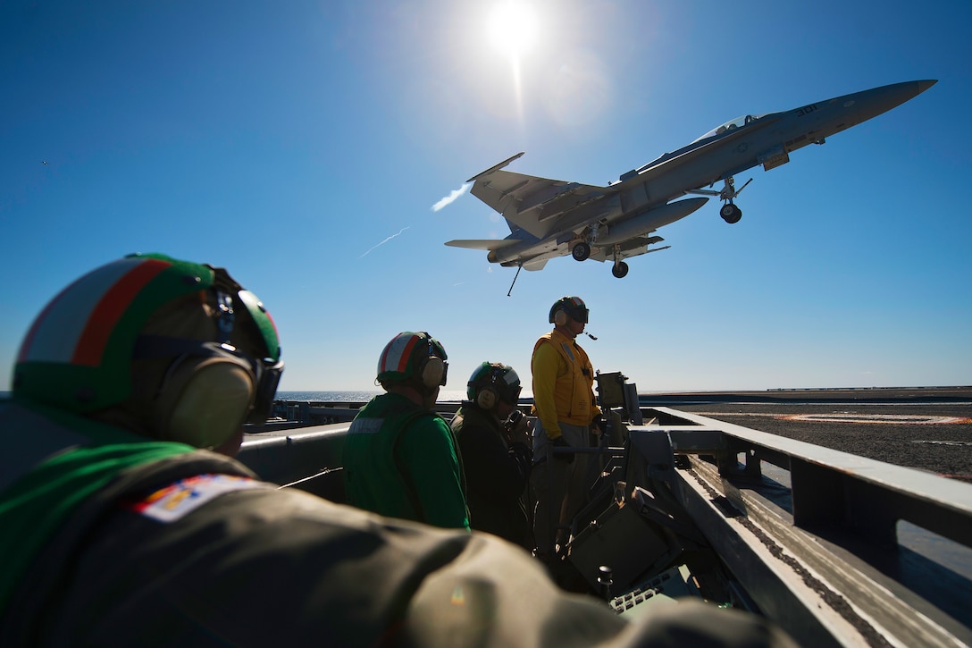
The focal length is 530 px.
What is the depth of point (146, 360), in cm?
132.7
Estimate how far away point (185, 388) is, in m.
1.30
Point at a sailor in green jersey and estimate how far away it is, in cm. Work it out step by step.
Location: (406, 440)
Edge pixels: (405, 332), (408, 517)
Apparent span = sqrt((408 - 405)^2 + (517 - 332)^2) = 185 px
Real span: about 81.9 cm
Distance from the camera = focal length * real span / apparent span = 530 * 81.9 / 185 = 234.6 cm
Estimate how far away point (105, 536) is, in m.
1.02
